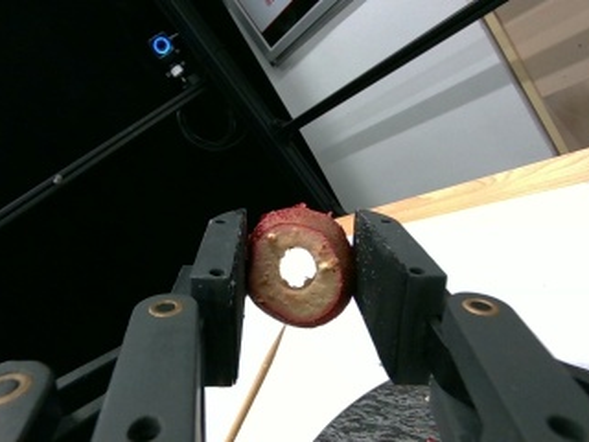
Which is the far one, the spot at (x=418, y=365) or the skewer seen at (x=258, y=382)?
the skewer seen at (x=258, y=382)
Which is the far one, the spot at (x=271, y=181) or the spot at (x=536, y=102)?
the spot at (x=271, y=181)
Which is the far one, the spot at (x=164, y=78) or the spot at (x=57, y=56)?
the spot at (x=164, y=78)
